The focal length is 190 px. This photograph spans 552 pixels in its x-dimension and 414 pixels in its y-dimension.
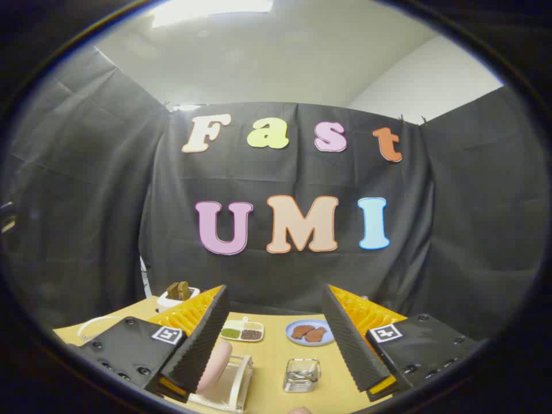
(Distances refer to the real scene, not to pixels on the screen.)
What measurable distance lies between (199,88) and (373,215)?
2.401m

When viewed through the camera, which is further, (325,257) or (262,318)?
(325,257)

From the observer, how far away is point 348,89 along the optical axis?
1.797 metres

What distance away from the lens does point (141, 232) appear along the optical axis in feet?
2.996

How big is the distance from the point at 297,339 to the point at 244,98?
2.587 m

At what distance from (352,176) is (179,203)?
968mm

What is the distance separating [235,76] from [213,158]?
157.8 centimetres

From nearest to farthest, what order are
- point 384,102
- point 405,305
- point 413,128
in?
point 405,305
point 413,128
point 384,102

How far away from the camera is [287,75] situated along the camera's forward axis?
65.29 inches

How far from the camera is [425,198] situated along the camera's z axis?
880 mm

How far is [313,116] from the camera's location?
3.405 feet

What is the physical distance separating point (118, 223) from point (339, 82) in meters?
2.623

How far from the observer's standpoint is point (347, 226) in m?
0.912

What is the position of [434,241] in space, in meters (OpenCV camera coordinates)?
(0.933, 0.218, 0.798)

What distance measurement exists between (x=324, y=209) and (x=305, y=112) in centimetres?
71.8

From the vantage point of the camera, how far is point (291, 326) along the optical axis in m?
0.590

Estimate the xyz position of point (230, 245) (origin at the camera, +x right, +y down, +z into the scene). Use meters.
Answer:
(-0.235, 0.222, 0.925)

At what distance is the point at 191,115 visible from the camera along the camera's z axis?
1.077m

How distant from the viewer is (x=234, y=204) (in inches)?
37.64

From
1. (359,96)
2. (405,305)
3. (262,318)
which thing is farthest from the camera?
(359,96)

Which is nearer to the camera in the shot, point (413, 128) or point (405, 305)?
point (405, 305)

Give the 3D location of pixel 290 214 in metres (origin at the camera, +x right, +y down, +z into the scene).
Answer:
(0.073, 0.044, 0.936)
